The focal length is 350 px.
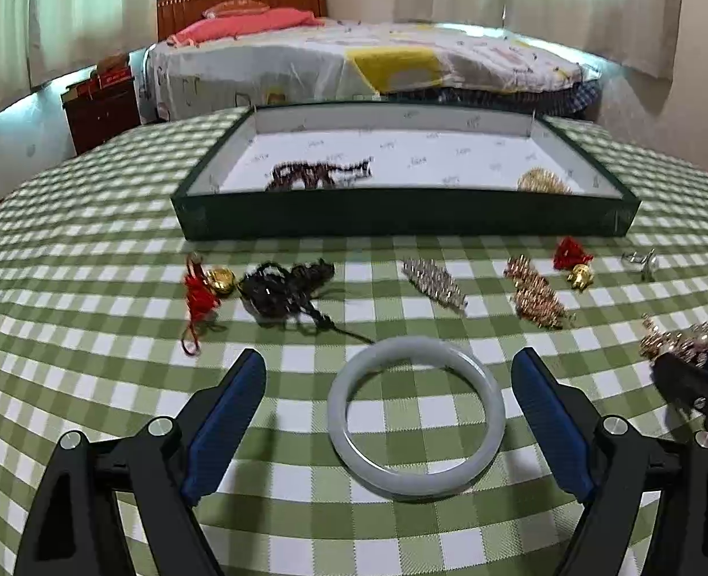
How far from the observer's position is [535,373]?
9.4cm

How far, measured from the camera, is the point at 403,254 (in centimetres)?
20.7

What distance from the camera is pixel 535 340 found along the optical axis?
156mm

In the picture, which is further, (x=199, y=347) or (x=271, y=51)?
(x=271, y=51)

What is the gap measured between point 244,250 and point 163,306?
6.3cm

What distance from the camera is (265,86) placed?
0.677 metres

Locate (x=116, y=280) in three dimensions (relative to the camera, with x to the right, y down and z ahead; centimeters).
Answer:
(-15.8, -0.2, 19.6)

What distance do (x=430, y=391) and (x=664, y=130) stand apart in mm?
1783

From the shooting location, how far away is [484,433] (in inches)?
4.90

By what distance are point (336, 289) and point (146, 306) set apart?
0.112 m

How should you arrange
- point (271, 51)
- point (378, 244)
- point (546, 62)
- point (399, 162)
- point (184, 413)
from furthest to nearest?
point (546, 62) → point (271, 51) → point (399, 162) → point (378, 244) → point (184, 413)

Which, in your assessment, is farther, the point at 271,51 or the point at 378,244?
the point at 271,51

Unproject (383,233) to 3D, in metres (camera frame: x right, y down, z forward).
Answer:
(0.018, -0.034, 0.220)

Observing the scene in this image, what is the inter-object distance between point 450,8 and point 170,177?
1.941m

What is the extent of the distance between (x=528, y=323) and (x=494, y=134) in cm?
28.9

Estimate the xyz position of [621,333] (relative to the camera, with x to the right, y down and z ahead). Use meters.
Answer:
(0.145, 0.029, 0.152)

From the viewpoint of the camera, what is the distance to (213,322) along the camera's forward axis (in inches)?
6.75

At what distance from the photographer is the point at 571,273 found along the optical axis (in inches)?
7.29

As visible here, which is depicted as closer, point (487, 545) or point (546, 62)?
point (487, 545)

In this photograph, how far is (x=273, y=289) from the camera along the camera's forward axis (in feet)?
0.562

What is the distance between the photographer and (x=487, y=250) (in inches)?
8.20

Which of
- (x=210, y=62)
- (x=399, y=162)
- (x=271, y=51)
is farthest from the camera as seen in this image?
(x=210, y=62)

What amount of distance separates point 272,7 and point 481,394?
113.69 inches
